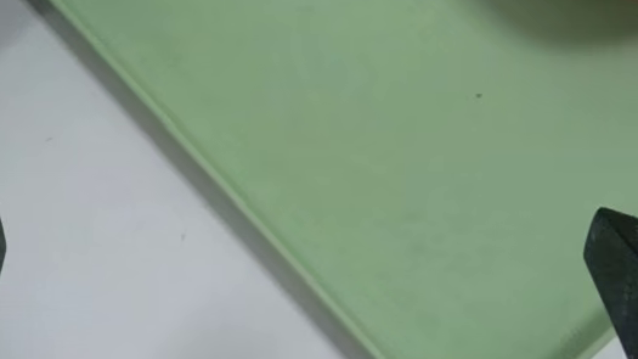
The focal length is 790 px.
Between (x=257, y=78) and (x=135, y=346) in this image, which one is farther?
(x=257, y=78)

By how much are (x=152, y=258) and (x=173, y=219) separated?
0.016 meters

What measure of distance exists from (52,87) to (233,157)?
77 millimetres

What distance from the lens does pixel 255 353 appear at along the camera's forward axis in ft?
0.868

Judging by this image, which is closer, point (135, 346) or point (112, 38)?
point (135, 346)

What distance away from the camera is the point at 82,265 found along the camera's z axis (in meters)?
0.275

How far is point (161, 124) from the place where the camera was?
289 mm

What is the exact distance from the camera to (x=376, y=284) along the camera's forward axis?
268 mm

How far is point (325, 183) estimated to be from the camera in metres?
0.278

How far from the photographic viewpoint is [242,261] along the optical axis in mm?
273

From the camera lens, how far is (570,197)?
273 millimetres

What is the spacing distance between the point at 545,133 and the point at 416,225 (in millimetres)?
54

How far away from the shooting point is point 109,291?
27.2 cm

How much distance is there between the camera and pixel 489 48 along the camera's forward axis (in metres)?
0.288

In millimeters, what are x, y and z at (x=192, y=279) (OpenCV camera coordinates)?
(-45, 35, 272)

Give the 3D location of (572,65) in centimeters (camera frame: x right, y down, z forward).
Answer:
(8.6, -3.8, 28.5)

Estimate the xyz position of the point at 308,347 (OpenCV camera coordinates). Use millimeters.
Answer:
(-4, 57, 264)

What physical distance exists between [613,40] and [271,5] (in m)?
0.120

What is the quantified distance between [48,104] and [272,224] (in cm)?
9.9

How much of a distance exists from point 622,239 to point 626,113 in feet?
0.580
